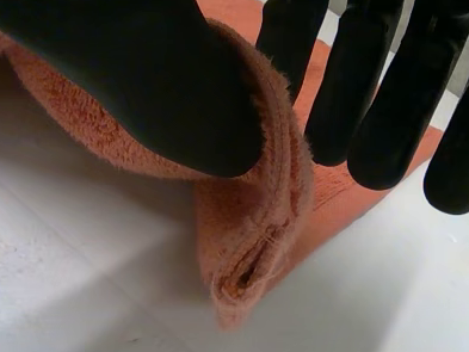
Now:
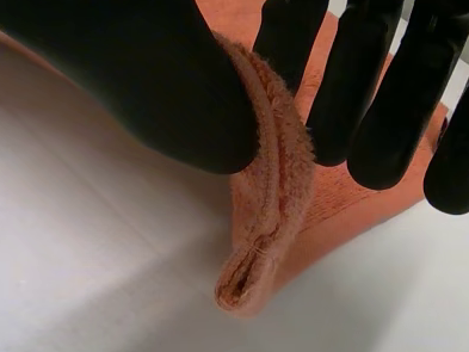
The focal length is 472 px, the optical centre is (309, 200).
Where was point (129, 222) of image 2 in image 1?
[6, 187]
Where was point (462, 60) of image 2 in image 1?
hidden
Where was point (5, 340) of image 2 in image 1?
out of view
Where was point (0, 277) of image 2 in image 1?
out of view
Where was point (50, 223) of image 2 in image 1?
out of view
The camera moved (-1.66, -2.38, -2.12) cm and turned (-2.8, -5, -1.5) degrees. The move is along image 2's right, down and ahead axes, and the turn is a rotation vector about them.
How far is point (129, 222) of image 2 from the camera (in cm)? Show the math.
In image 1: (6, 187)
Lens distortion: small
Without the rotation = (6, 187) rotated by (2.8, 5, 1.5) degrees = (61, 158)
Shift in x = 61 - 129 = -68 px
Pixels from centre = 61 - 309 = -248 px
Depth = (focal length * move right - pixels from centre * move ahead) / shift = (472 * (-1.66) - (-248) * (-2.12)) / (-68) = (-783.52 - 525.76) / (-68) = -1309.28 / (-68) = 19.3 cm
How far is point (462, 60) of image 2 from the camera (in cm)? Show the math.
In image 1: hidden, so can't triangulate
Depth: about 61.2 cm
